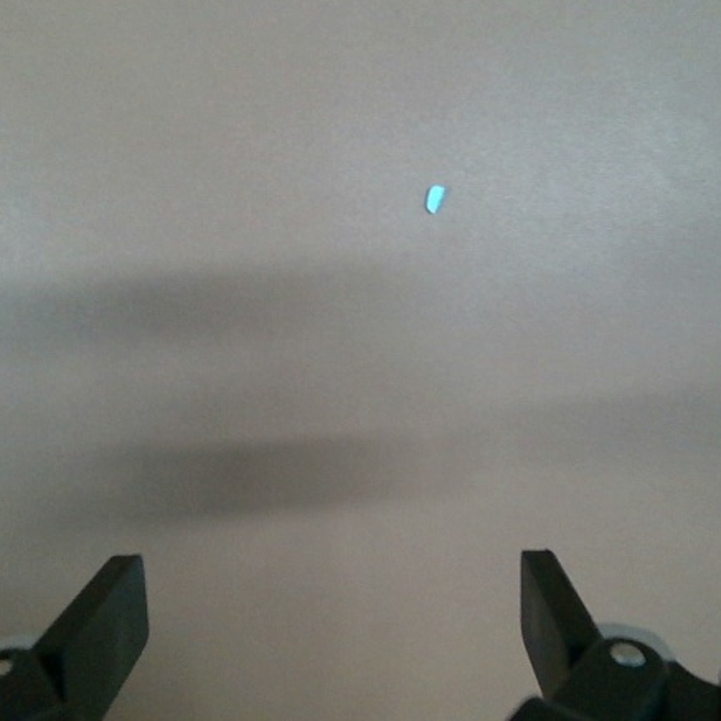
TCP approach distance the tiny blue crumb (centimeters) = 13.7
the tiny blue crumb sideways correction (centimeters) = 3.9 right
